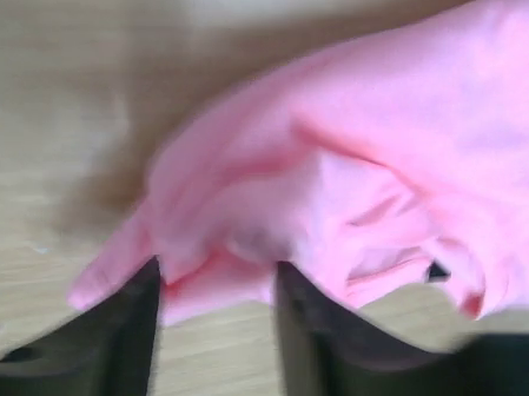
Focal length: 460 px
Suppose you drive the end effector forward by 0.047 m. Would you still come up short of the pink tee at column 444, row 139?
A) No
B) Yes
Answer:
B)
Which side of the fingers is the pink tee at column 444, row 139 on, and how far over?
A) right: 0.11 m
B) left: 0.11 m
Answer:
A)
